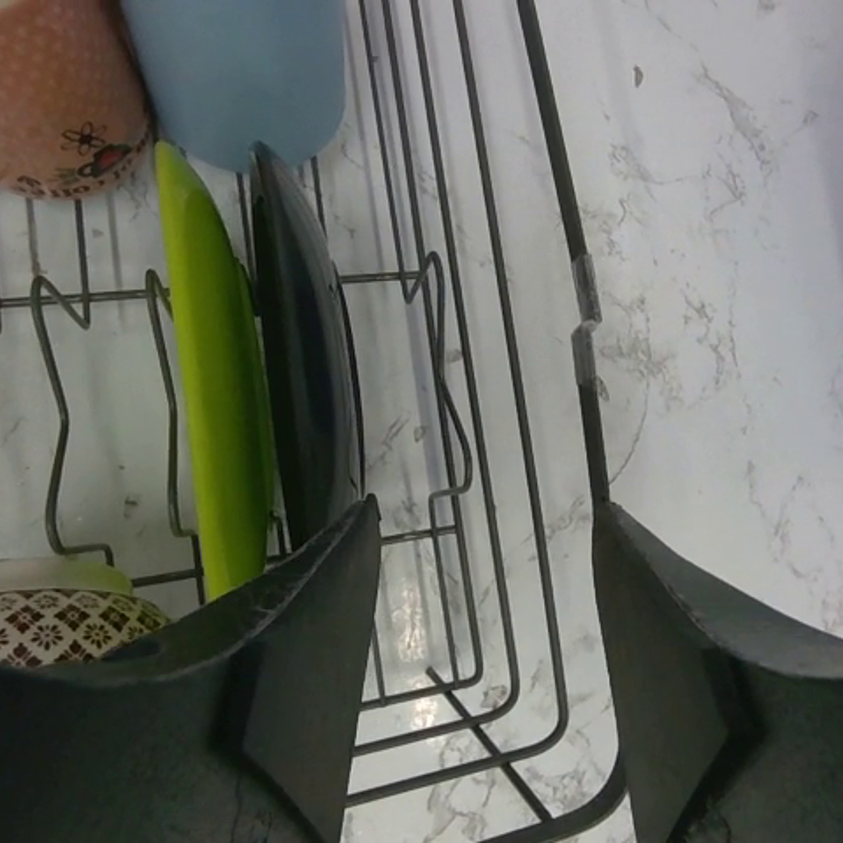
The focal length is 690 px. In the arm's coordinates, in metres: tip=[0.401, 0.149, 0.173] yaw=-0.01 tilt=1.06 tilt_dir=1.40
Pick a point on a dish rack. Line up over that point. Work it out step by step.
Dish rack: at (410, 285)
Spot straight below the gripper: (393, 532)
Gap right in the image ≈ 0.005 m
Gap up in the image ≈ 0.112 m
Image right, in the arm's axes = (cos(yaw), sin(yaw)) = (cos(-0.01), sin(-0.01)) = (1.000, -0.010)
Image up, in the arm's axes = (-sin(yaw), cos(yaw)) = (0.010, 1.000)
Move = gap right × image right + gap up × image up = 0.005 × (1.000, -0.010) + 0.112 × (0.010, 1.000) = (0.006, 0.112) m
Goal = tip + move = (0.401, 0.149) + (0.006, 0.112) = (0.407, 0.261) m
Distance to move = √(0.006² + 0.112²) = 0.112 m
Already lined up (within 0.02 m)? 0.112 ≥ 0.02, so no
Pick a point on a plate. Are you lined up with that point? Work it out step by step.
Plate: at (304, 317)
Spot straight below the gripper: (393, 532)
Gap right in the image ≈ -0.039 m
Gap up in the image ≈ 0.048 m
Image right, in the arm's axes = (cos(yaw), sin(yaw)) = (cos(-0.01), sin(-0.01)) = (1.000, -0.010)
Image up, in the arm's axes = (-sin(yaw), cos(yaw)) = (0.010, 1.000)
Move = gap right × image right + gap up × image up = -0.039 × (1.000, -0.010) + 0.048 × (0.010, 1.000) = (-0.039, 0.048) m
Goal = tip + move = (0.401, 0.149) + (-0.039, 0.048) = (0.362, 0.197) m
Distance to move = √((-0.039)² + 0.048²) = 0.062 m
Lined up (within 0.02 m)? 0.062 ≥ 0.02, so no
